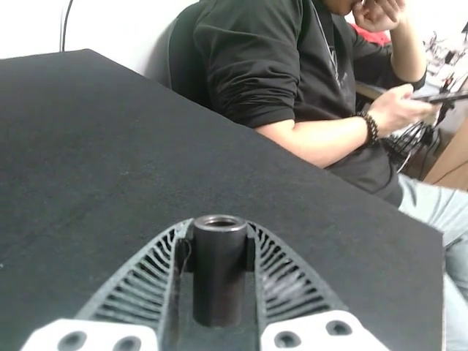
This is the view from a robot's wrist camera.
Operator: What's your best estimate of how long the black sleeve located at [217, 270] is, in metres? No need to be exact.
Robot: About 0.04 meters.
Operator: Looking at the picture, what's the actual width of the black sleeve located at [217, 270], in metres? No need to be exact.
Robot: I'd estimate 0.02 meters.
